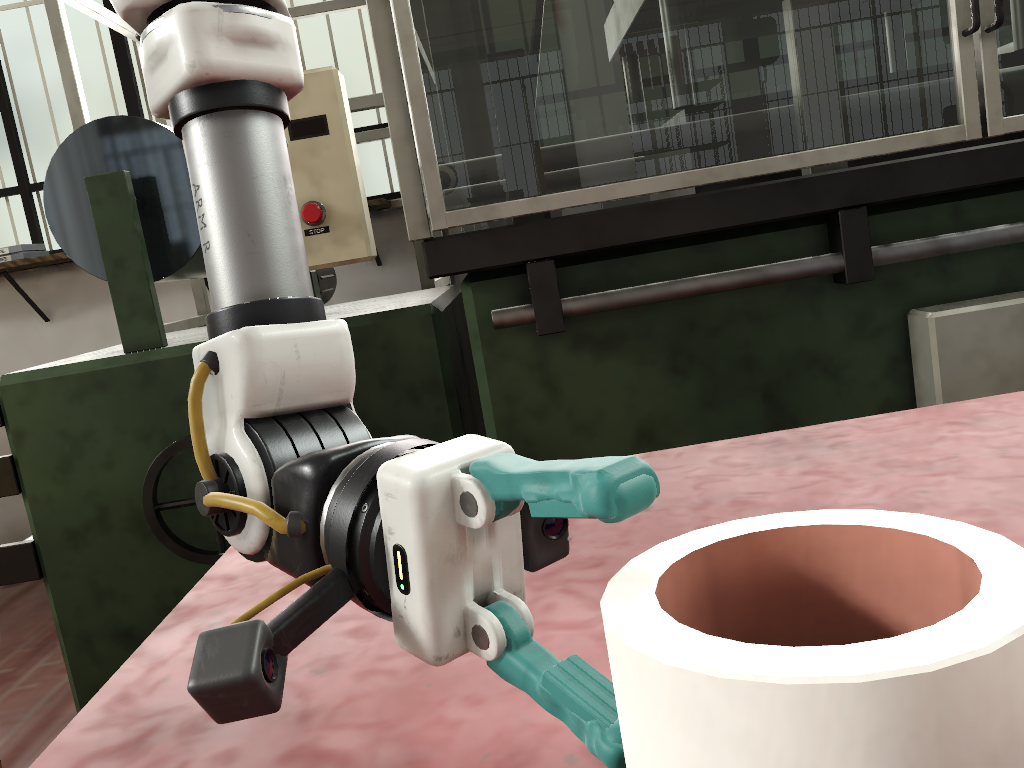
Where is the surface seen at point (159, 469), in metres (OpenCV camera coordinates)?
(-0.677, 0.164, 1.786)

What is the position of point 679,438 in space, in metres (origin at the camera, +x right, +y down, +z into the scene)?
(0.314, 0.102, 1.745)

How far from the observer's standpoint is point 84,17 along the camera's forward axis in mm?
3846

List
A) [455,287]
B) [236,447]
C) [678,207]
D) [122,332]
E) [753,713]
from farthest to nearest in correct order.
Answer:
1. [455,287]
2. [122,332]
3. [678,207]
4. [236,447]
5. [753,713]

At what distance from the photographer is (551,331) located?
5.393ft

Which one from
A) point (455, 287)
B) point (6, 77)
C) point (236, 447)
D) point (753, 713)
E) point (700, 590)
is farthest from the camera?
point (6, 77)

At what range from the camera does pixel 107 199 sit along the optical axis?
5.925 feet

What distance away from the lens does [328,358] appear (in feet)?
1.360

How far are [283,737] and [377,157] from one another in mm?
3743

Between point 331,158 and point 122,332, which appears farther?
point 122,332

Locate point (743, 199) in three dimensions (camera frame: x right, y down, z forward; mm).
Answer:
(401, -320, 1612)

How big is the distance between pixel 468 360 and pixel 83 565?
101.9cm

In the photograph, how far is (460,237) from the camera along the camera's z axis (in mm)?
1619

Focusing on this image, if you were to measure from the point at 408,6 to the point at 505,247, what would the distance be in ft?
1.396

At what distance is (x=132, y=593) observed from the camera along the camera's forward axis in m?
1.888

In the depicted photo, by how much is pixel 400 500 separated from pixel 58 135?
4198mm

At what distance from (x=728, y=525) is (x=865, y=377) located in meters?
1.573

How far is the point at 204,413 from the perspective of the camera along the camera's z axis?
422 mm

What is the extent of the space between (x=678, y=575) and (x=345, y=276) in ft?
12.589

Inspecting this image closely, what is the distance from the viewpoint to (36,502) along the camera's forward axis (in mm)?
1859

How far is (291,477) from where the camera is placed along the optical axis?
36.6 centimetres

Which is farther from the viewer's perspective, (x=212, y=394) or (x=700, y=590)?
(x=212, y=394)
